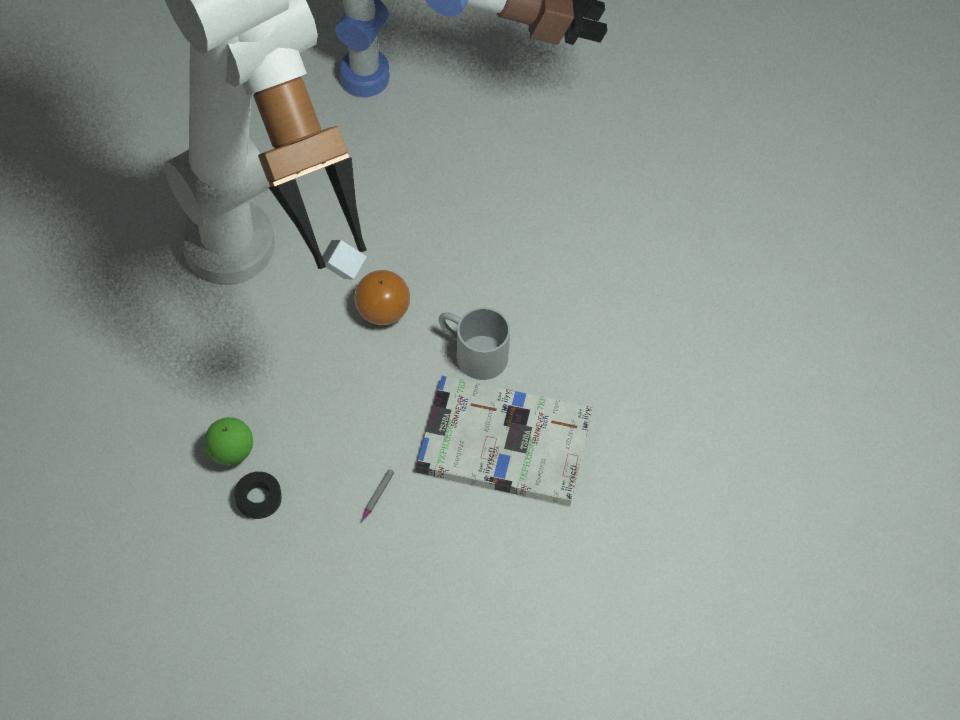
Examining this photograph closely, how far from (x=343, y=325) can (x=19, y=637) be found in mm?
622

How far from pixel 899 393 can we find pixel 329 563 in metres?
0.833

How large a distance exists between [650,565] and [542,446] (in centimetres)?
22.0

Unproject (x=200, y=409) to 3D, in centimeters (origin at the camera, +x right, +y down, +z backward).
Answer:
(-38.7, 6.8, -252.5)

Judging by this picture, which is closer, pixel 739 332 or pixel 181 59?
pixel 739 332

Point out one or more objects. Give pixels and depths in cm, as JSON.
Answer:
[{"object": "block", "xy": [343, 259], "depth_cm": 220.7}, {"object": "pen", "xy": [378, 493], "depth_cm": 245.4}]

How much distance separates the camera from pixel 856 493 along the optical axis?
2.482m

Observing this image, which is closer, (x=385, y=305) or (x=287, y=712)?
(x=287, y=712)

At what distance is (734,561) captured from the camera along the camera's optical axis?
2426 millimetres

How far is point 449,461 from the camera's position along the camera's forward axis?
97.31 inches

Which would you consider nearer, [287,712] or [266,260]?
[287,712]

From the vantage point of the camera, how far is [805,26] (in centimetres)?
290.7

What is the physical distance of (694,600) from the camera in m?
2.396

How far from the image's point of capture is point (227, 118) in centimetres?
228.0

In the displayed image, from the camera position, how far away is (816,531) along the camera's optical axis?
2451 mm

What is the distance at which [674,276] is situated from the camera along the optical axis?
2656 millimetres

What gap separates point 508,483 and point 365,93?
2.307ft

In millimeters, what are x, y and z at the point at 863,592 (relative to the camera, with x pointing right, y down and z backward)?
(506, 307, -2407)
